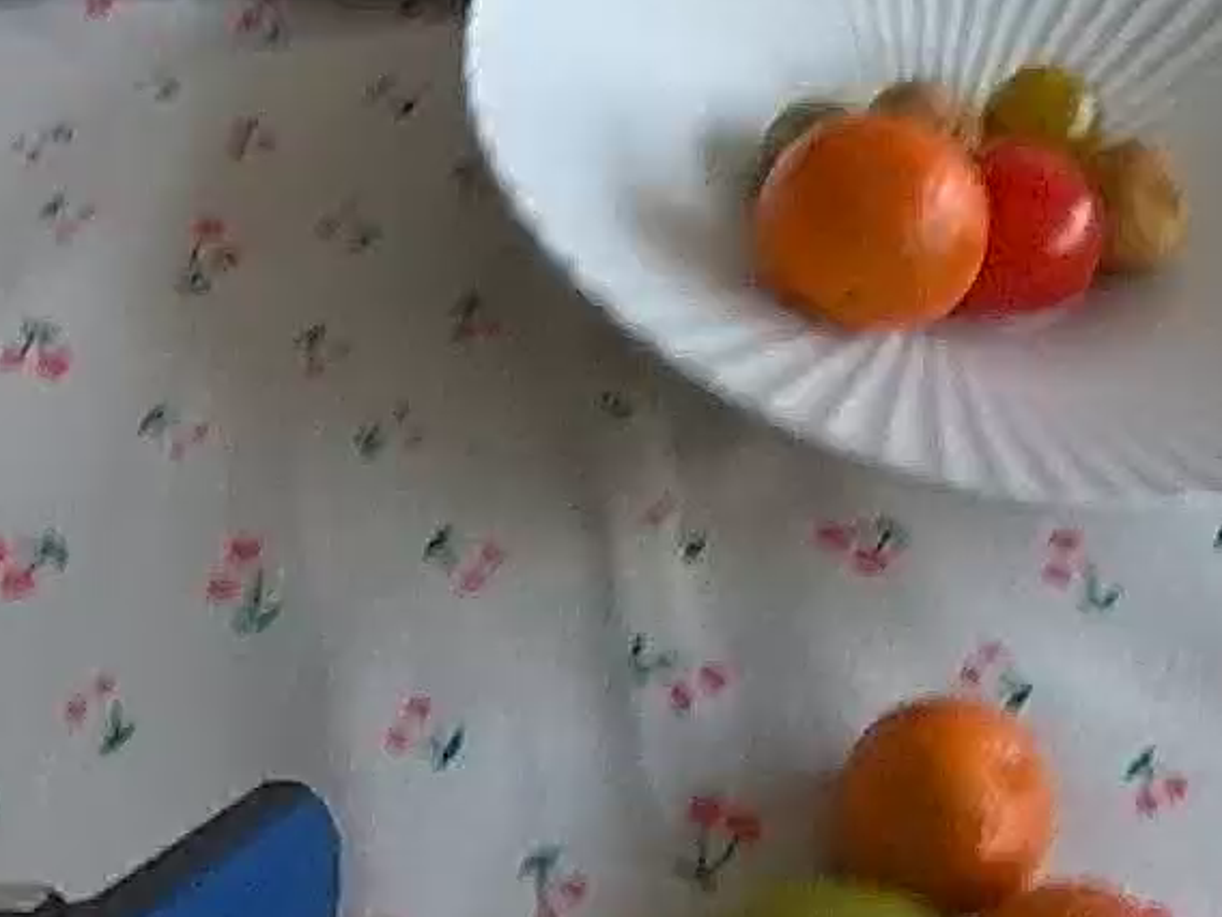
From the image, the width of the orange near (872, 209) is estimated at 0.043 m.
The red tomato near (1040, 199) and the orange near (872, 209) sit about 0.050 m from each other.
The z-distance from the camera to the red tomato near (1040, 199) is 0.324 m.
